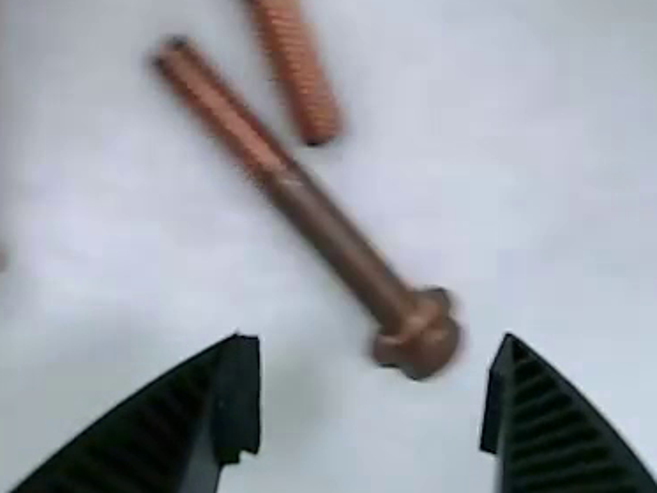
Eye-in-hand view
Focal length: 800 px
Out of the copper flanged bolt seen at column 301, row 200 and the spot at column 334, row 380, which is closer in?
copper flanged bolt seen at column 301, row 200

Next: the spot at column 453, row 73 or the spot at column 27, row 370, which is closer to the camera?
spot at column 453, row 73

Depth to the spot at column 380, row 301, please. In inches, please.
5.8

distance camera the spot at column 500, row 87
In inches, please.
5.7

